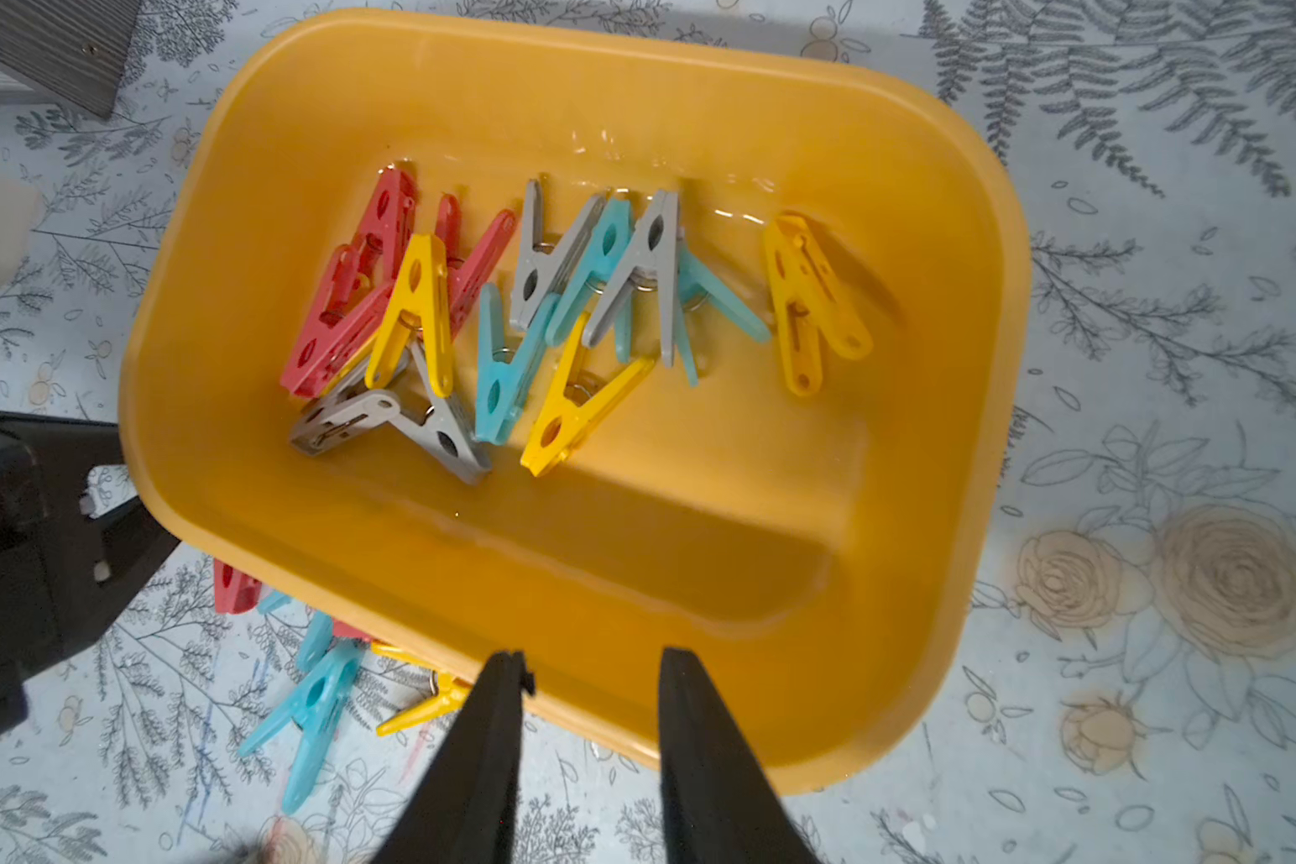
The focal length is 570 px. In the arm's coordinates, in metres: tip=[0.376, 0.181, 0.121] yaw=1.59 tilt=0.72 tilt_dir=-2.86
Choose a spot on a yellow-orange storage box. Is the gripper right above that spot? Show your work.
Yellow-orange storage box: at (663, 555)
Going straight down, the gripper lands at: (660, 592)
Offset right in the picture ≈ 0.001 m
Offset up in the picture ≈ 0.012 m
Picture right, in the arm's axes = (cos(yaw), sin(yaw)) = (cos(1.59), sin(1.59)) = (-0.019, 1.000)
Picture up, in the arm's axes = (-sin(yaw), cos(yaw)) = (-1.000, -0.019)
Move = offset right × picture right + offset up × picture up = 0.001 × (-0.019, 1.000) + 0.012 × (-1.000, -0.019) = (-0.012, 0.001) m
New position = tip + move = (0.376, 0.181) + (-0.012, 0.001) = (0.364, 0.182) m
Length of the move = √((-0.012)² + 0.001²) = 0.012 m
Lined up (within 0.02 m)? 0.012 < 0.02, so yes
